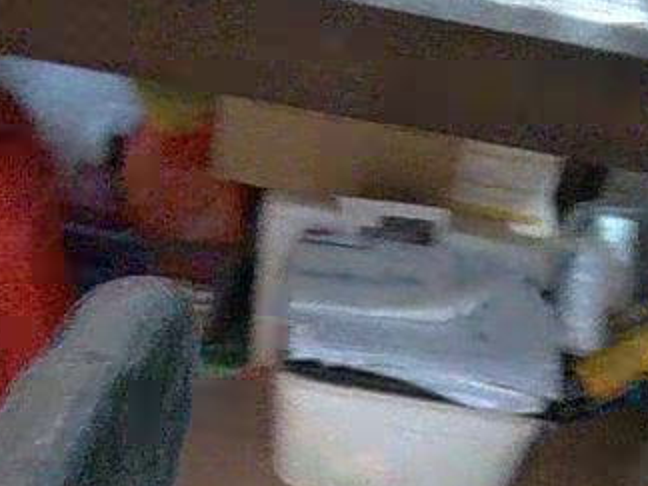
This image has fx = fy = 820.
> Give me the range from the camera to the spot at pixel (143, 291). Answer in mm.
94 mm
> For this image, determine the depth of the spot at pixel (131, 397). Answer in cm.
7.7 cm
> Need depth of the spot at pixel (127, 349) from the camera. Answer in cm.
8.0 cm
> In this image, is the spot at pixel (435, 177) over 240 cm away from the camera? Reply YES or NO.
NO
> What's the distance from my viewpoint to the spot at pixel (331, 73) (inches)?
19.6 in
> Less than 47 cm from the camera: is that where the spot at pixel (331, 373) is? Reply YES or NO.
NO
